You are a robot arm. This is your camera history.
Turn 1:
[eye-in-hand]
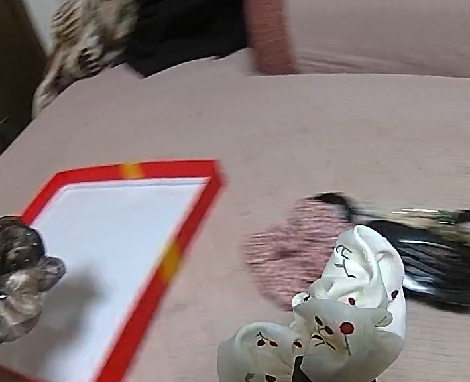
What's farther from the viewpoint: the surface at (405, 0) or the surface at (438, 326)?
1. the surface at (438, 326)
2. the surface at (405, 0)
2. the surface at (405, 0)
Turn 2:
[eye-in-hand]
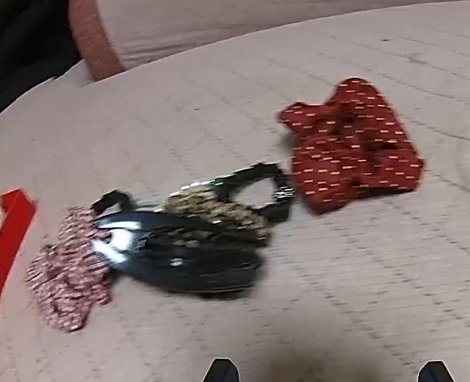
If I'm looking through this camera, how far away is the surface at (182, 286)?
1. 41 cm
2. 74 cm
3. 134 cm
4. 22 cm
4. 22 cm
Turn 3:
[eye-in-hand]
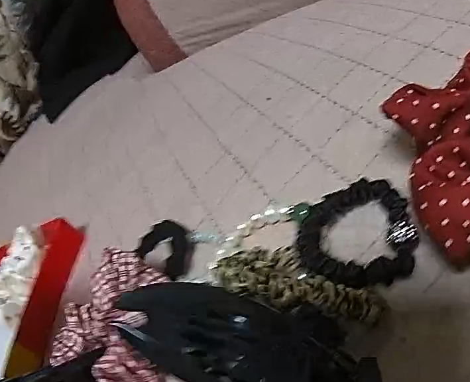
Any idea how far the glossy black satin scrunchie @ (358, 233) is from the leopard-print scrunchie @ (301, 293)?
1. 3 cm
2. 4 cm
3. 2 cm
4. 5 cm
4. 5 cm
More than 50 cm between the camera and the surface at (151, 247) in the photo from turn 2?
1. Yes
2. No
2. No
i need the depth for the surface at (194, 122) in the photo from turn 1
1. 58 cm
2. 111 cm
1. 58 cm
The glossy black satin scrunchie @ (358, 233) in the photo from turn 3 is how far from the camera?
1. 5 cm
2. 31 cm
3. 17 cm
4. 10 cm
3. 17 cm
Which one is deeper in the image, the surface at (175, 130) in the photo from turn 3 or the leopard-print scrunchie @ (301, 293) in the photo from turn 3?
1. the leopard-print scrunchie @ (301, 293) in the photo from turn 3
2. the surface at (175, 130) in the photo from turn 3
2. the surface at (175, 130) in the photo from turn 3
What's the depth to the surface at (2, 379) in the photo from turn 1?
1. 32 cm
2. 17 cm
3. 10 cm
1. 32 cm
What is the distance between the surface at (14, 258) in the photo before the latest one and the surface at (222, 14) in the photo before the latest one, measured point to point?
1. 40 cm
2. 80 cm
1. 40 cm
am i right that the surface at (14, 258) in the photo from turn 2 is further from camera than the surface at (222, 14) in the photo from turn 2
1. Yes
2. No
2. No
